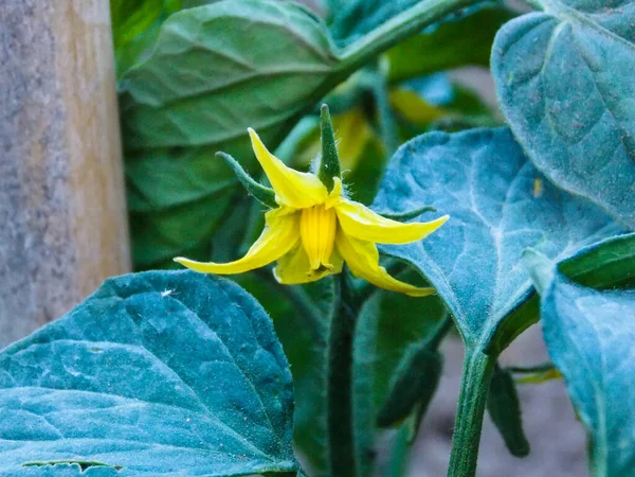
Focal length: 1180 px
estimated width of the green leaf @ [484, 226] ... 1.0 inches
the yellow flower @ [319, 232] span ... 1.1 inches
